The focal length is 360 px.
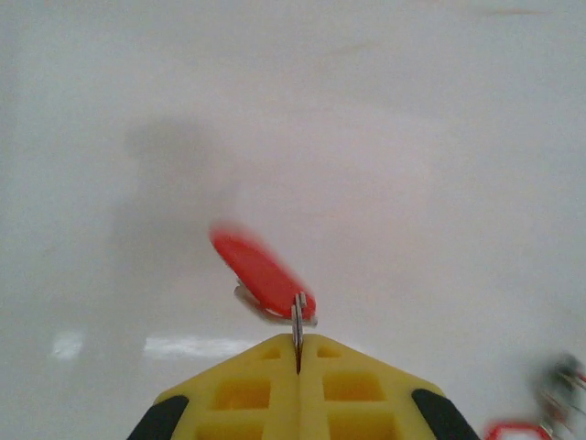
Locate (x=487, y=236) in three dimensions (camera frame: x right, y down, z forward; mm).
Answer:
(115, 10, 212)

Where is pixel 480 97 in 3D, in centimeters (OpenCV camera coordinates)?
(10.0, -6.5, 19.1)

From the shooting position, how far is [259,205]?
165 mm

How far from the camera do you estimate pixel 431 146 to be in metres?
0.187

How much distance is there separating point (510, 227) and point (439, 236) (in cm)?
5.2

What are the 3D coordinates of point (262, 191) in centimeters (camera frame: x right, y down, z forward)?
(-1.4, -1.3, 16.3)

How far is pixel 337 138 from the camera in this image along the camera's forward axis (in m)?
0.170

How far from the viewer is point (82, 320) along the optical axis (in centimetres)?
15.0

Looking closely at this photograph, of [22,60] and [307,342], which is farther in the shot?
[22,60]

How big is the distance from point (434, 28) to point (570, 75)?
3.89 inches

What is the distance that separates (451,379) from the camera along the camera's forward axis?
225 mm

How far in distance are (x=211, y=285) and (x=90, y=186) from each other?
0.214 ft

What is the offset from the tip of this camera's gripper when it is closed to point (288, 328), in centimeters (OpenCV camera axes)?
(-0.4, 2.0, 8.7)

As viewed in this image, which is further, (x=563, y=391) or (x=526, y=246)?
(x=563, y=391)

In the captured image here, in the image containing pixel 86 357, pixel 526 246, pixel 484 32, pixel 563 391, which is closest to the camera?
pixel 86 357

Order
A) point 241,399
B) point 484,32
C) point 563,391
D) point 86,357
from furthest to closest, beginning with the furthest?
point 563,391 > point 484,32 > point 86,357 > point 241,399

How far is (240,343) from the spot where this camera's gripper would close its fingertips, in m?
0.089

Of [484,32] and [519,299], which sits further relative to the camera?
[519,299]

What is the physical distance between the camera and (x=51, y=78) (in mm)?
130

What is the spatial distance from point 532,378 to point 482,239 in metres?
0.121

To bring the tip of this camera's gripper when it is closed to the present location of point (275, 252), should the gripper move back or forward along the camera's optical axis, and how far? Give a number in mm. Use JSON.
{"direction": "forward", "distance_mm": 78}

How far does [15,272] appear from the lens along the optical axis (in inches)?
5.46

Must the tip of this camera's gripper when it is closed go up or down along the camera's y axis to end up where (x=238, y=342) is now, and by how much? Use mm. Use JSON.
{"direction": "down", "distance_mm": 25}

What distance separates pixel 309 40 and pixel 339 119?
37 millimetres

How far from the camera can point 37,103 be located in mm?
130

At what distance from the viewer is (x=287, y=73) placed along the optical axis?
0.157 meters
